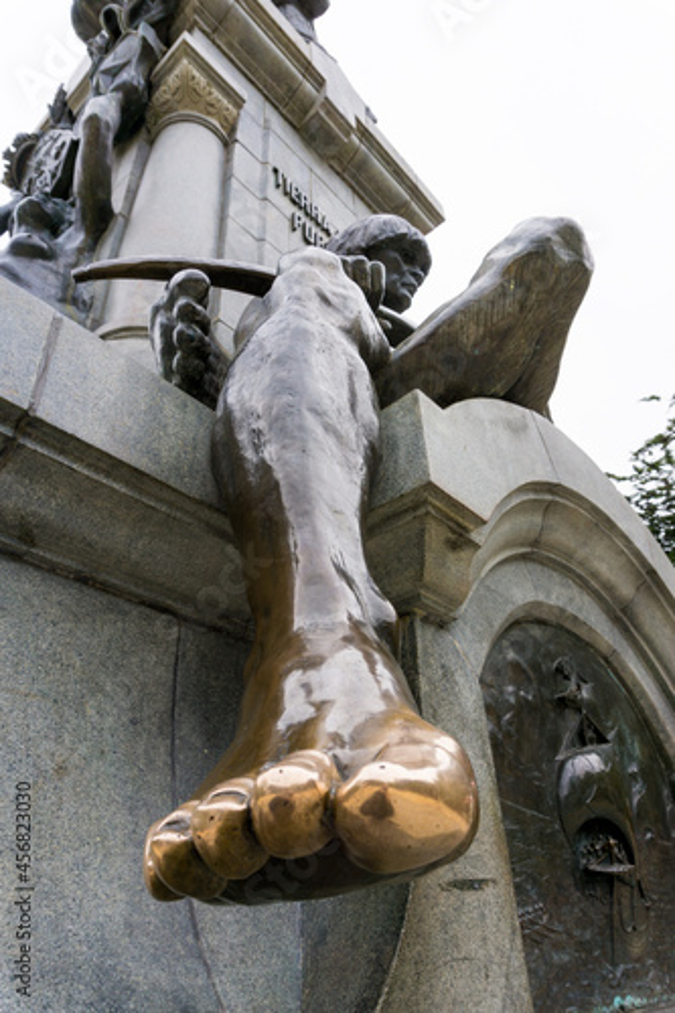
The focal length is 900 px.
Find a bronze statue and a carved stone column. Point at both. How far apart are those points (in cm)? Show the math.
Bronze statue: pixel (311, 562), depth ≈ 175.1 cm
Carved stone column: pixel (177, 181), depth ≈ 439.8 cm
Offset across the image ≈ 184.2 cm
Depth offset = 439.8 - 175.1 = 264.7 cm
Distance = sqrt(offset across the image^2 + depth offset^2) = sqrt(184.2^2 + 264.7^2) = 322.5 cm
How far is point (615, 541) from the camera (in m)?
3.252
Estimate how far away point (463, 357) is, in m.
2.822
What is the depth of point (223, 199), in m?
4.556
